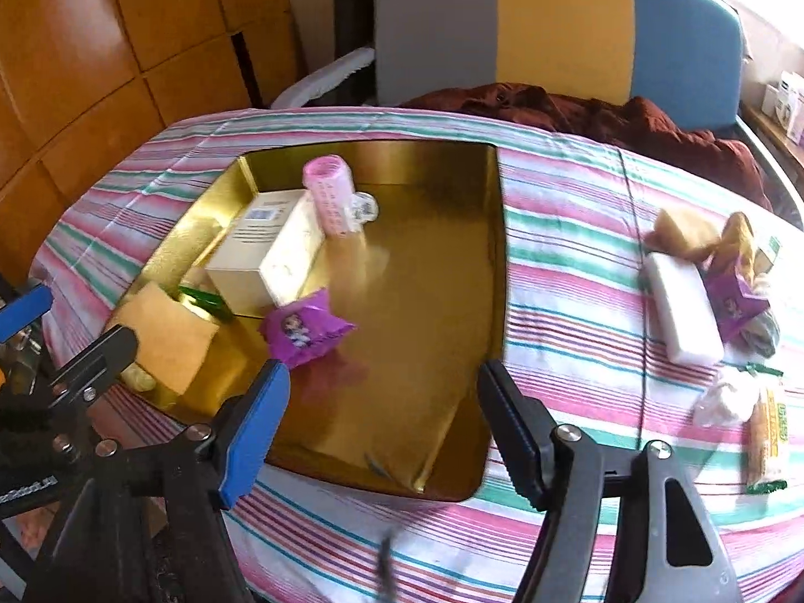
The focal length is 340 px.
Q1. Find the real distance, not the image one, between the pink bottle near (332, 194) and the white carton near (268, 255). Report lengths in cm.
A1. That's roughly 8.0 cm.

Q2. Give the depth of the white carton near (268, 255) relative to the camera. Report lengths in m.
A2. Approximately 0.222 m.

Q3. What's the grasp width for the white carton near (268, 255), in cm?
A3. Best guess: 7.1 cm.

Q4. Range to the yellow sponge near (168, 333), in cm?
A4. Roughly 19.8 cm from the viewpoint.

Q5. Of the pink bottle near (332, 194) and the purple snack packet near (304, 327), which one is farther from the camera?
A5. That's the pink bottle.

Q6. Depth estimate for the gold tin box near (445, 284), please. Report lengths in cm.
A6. Approximately 25.5 cm.

